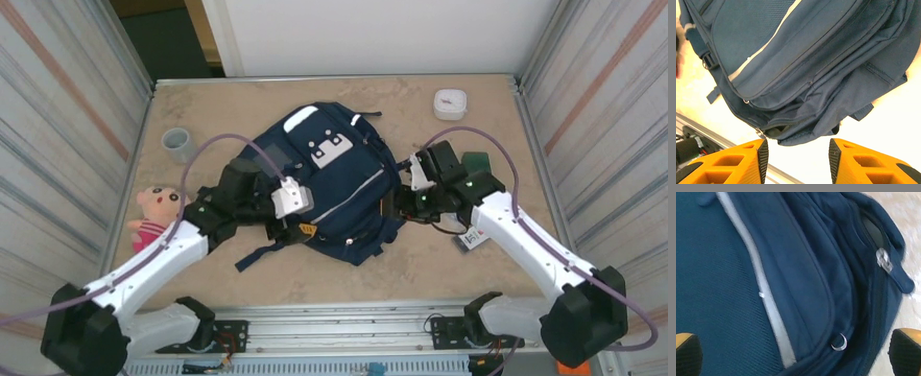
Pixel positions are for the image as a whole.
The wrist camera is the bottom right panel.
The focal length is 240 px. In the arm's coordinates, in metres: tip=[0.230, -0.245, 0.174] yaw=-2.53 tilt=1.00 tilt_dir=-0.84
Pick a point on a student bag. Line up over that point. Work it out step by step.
Student bag: at (750, 278)
Going straight down, the gripper lands at: (815, 367)
Error right in the picture ≈ -0.054 m
Error up in the picture ≈ 0.071 m
Picture right, in the arm's axes = (cos(yaw), sin(yaw)) = (cos(-2.53), sin(-2.53)) = (-0.819, -0.574)
Picture up, in the arm's axes = (-sin(yaw), cos(yaw)) = (0.574, -0.819)
Move = error right × picture right + error up × picture up = -0.054 × (-0.819, -0.574) + 0.071 × (0.574, -0.819) = (0.085, -0.027) m
New position = tip + move = (0.230, -0.245) + (0.085, -0.027) = (0.315, -0.272) m
Length of the move = √(0.085² + (-0.027)²) = 0.089 m
Already lined up (within 0.02 m)? 0.089 ≥ 0.02, so no
